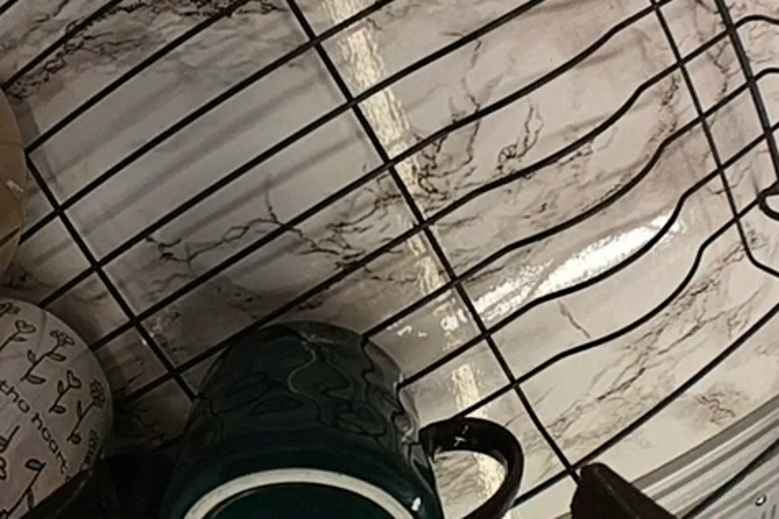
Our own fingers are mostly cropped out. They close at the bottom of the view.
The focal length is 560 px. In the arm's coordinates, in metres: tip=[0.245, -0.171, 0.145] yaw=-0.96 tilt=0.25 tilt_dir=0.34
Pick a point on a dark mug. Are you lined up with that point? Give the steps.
Dark mug: at (303, 498)
Where the gripper would land: (319, 285)
Offset right in the image ≈ -0.008 m
Offset up in the image ≈ -0.022 m
Image right, in the arm's axes = (cos(yaw), sin(yaw)) = (cos(-0.96), sin(-0.96)) = (0.574, -0.819)
Image up, in the arm's axes = (-sin(yaw), cos(yaw)) = (0.819, 0.574)
Move = offset right × image right + offset up × image up = -0.008 × (0.574, -0.819) + (-0.022) × (0.819, 0.574) = (-0.023, -0.006) m
Goal = tip + move = (0.245, -0.171) + (-0.023, -0.006) = (0.222, -0.177) m
Distance to move = √((-0.023)² + (-0.006)²) = 0.024 m
Lined up (within 0.02 m)? 0.024 ≥ 0.02, so no
